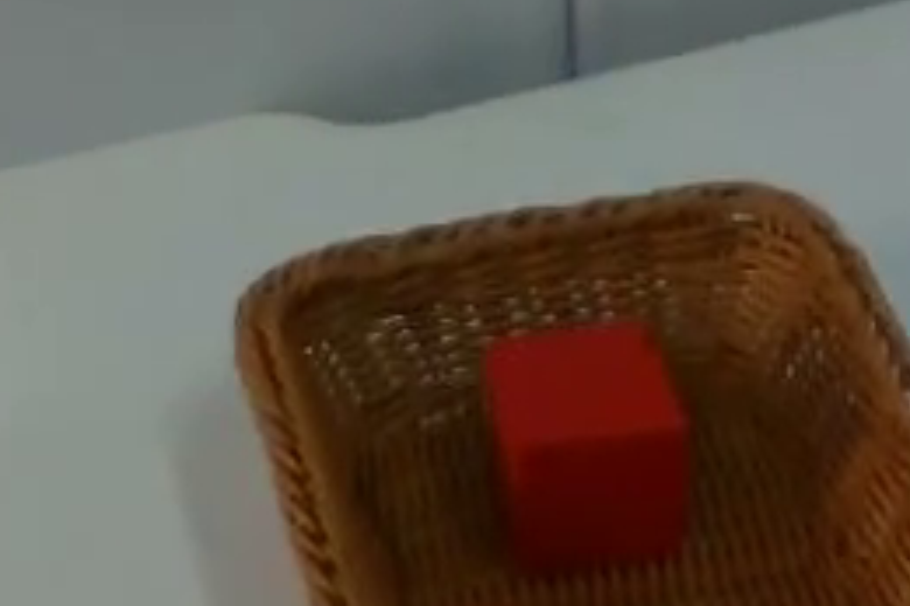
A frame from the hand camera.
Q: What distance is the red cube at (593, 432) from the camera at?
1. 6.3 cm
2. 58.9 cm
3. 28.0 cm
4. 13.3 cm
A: 2. 58.9 cm
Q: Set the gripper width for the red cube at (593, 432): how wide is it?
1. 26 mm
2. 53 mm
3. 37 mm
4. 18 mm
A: 2. 53 mm
